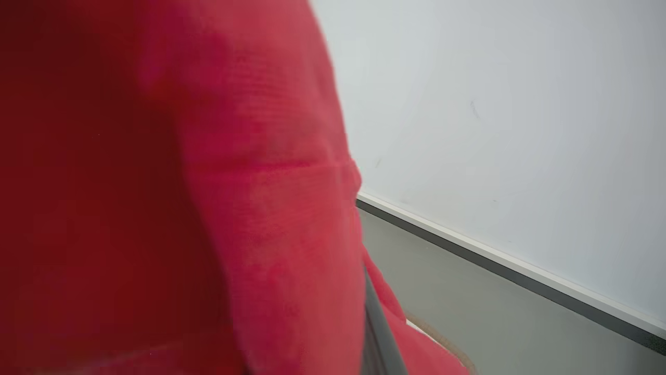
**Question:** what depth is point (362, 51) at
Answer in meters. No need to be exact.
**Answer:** about 0.55 m

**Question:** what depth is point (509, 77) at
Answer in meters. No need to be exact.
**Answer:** about 0.39 m

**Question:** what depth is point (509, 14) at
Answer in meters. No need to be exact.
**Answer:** about 0.34 m

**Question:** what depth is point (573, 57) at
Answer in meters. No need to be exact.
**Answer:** about 0.32 m

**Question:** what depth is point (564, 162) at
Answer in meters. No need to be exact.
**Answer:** about 0.40 m

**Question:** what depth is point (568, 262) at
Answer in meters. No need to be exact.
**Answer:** about 0.48 m

